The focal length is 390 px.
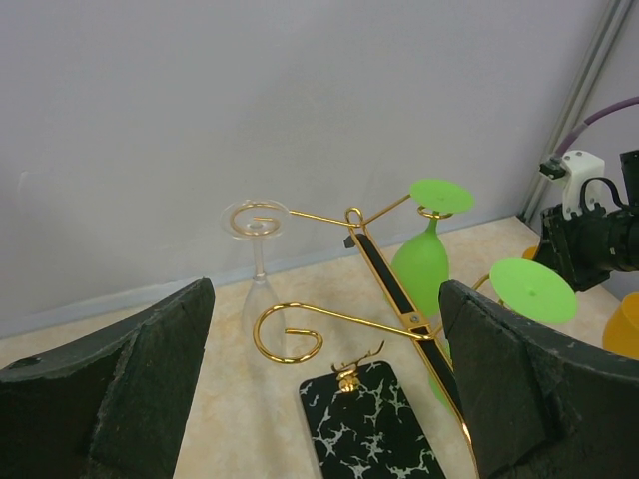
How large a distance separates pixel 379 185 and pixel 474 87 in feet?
0.773

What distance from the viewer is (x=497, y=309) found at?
109 mm

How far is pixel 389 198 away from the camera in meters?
0.770

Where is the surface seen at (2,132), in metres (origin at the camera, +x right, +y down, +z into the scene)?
(-0.390, -0.131, 0.467)

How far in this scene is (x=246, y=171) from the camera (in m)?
0.622

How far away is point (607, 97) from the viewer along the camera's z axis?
71.7 centimetres

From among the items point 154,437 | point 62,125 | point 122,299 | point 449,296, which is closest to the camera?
point 154,437

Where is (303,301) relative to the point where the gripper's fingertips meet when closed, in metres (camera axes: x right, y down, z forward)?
(-0.039, 0.090, 0.538)

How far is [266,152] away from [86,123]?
245 mm

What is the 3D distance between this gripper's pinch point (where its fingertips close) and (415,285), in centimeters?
37.2

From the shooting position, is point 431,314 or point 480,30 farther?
point 480,30

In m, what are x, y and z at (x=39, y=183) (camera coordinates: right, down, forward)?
(-0.383, -0.077, 0.518)

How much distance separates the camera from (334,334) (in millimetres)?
636

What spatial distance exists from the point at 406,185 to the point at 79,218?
1.848 ft

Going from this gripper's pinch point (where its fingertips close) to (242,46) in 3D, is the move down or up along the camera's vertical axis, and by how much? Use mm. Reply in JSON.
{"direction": "up", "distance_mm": 272}

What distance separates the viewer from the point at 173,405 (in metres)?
0.111

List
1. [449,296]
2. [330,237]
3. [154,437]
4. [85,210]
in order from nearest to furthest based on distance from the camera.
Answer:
[154,437] → [449,296] → [85,210] → [330,237]

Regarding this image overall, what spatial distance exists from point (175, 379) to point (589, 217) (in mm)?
465

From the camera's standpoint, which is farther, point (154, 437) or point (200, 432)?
point (200, 432)

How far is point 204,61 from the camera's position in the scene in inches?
19.71

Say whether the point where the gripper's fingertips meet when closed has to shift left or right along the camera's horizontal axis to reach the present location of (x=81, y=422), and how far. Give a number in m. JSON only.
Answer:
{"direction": "left", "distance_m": 0.045}

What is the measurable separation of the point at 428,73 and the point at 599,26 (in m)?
0.340

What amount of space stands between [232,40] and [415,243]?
0.351 meters

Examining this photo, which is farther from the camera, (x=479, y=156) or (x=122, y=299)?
(x=479, y=156)

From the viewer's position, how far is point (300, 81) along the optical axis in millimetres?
563

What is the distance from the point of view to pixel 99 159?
528 mm

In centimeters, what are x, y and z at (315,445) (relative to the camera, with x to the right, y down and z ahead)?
(-1.2, 25.6, 48.3)
